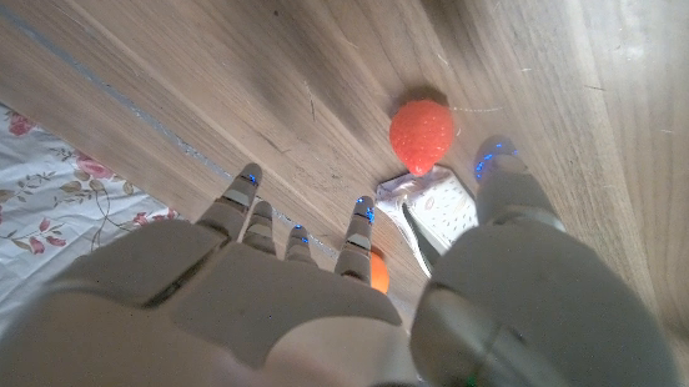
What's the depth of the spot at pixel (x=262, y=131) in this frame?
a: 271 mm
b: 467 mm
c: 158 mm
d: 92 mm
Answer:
a
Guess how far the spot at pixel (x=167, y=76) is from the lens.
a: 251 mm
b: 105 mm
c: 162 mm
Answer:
a
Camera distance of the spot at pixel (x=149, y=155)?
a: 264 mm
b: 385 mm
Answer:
b
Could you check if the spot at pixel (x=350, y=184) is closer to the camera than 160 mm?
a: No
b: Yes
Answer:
a
